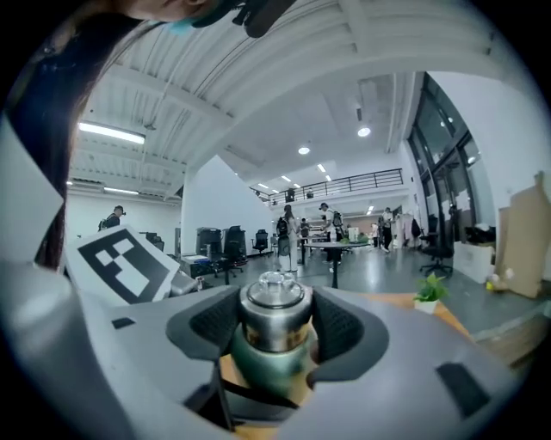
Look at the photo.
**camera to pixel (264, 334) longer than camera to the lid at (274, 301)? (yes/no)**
no

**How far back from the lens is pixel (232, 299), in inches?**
roughly 3.5 inches

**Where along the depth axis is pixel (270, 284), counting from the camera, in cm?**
roughly 9.7 centimeters

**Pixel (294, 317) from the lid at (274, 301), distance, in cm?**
roughly 2.2 centimeters

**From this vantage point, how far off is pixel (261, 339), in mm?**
roughly 77 millimeters

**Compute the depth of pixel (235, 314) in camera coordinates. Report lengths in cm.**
roughly 9.0 centimeters

